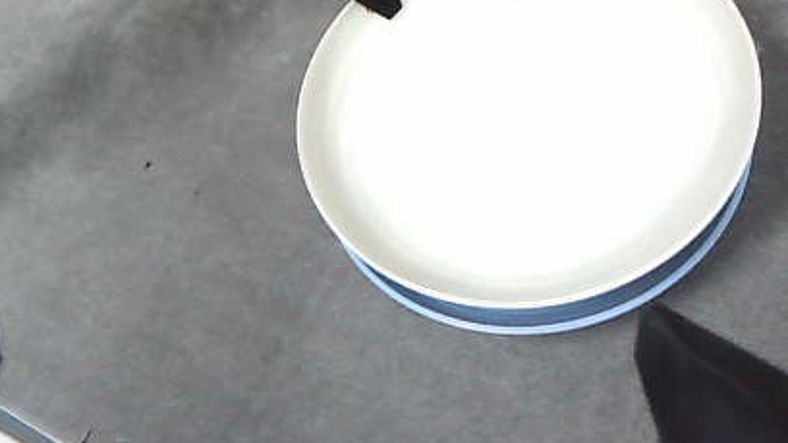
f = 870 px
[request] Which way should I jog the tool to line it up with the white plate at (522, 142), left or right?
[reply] Right.
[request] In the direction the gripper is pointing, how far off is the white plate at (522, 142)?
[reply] Still 28.2 centimetres.
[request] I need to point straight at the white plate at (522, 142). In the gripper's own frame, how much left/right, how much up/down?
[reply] The gripper should go 9.8 centimetres to the right and 8.7 centimetres down.
